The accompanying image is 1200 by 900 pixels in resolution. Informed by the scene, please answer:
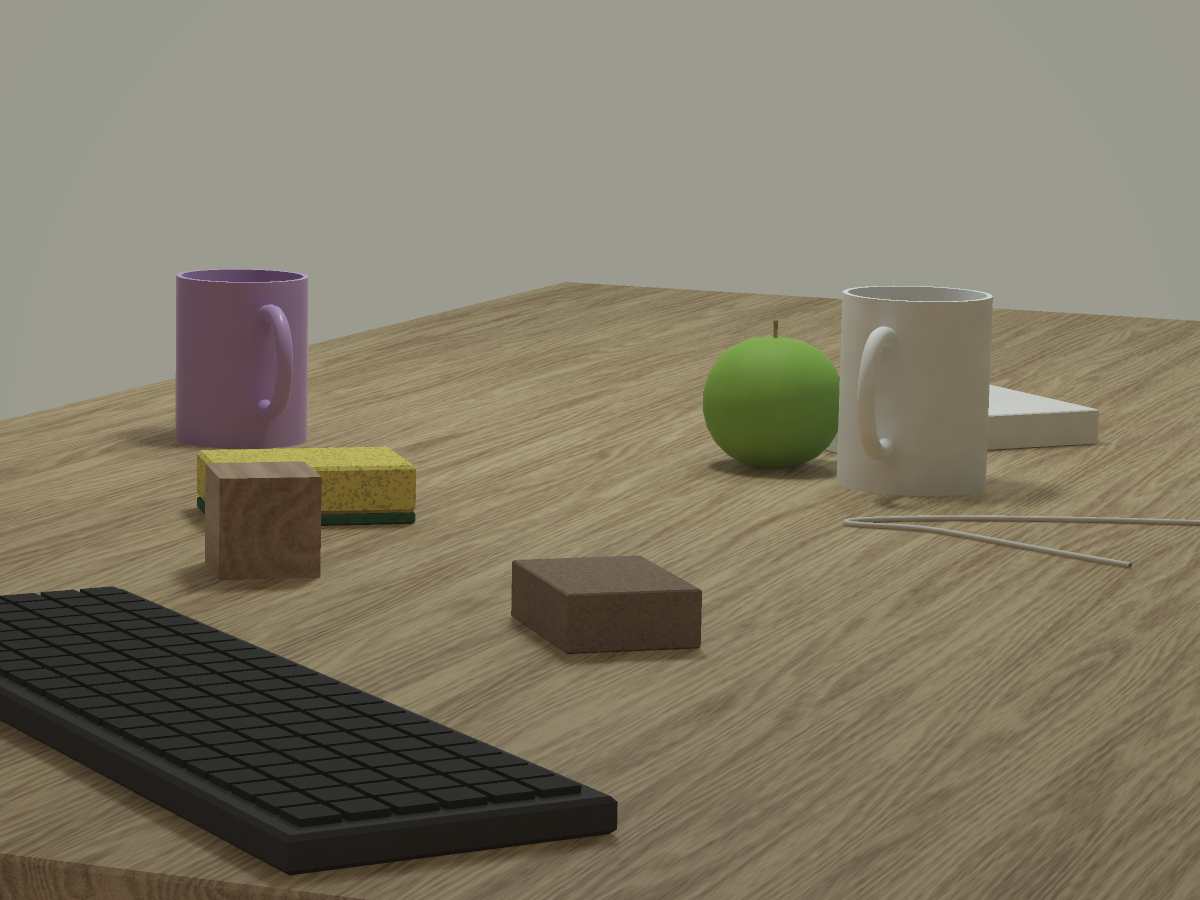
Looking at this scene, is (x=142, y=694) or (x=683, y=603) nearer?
(x=142, y=694)

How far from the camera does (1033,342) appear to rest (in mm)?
2809

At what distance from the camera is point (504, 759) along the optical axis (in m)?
1.345

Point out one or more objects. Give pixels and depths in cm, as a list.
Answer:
- cube (262, 520): 177.3 cm

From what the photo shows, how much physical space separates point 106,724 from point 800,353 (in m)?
0.816

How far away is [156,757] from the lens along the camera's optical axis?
1.349m

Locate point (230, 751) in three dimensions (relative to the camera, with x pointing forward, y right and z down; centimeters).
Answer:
(134.8, -13.5, 11.0)

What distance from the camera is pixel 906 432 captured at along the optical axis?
6.776 ft

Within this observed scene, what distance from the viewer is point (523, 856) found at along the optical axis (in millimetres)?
1276

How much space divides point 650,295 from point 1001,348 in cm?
41.0

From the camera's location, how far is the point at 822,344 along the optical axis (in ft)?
9.078

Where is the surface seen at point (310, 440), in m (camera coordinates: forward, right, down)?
(2.228, -0.175, -0.006)

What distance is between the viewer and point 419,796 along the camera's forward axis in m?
1.287

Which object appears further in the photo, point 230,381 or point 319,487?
point 230,381

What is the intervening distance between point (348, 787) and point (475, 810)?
0.169 ft

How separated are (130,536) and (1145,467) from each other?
0.644 metres

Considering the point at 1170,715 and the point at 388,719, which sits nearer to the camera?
the point at 388,719

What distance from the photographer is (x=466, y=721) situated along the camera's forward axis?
1482mm
